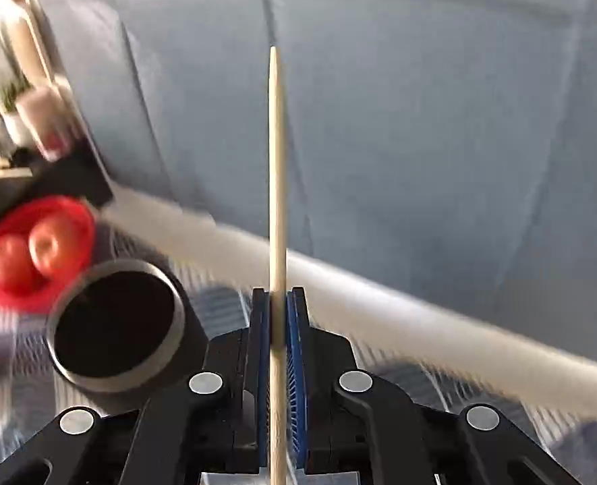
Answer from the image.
Prompt: In this image, is the surface at (106, 351) over 62 cm away from the camera?
[a] No
[b] Yes
Response: [a]

Prompt: More than 75 cm between the camera and the surface at (558, 314)?
[a] No
[b] Yes
Response: [a]

Prompt: How far does the camera sit from the holder at (119, 331)?
[a] 46.7 cm
[b] 29.7 cm
Response: [b]

Prompt: The surface at (561, 206) and the surface at (146, 45): how much farther off is the second one?
[a] 10.8 cm
[b] 5.9 cm
Response: [a]

Prompt: Kindly provide the distance between the holder at (119, 331) and the surface at (106, 351). (Unit: cm)
Response: 1.9 cm

